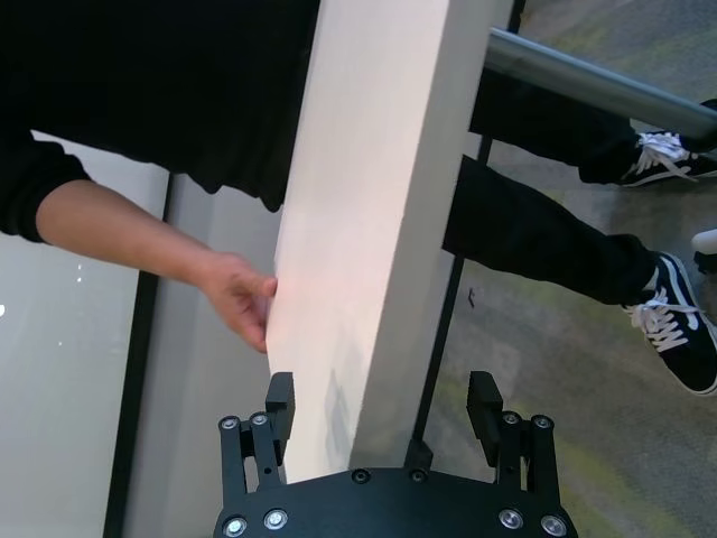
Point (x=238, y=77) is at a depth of 547 mm.
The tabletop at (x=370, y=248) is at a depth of 165 mm.
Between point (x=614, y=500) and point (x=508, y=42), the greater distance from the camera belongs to point (x=614, y=500).
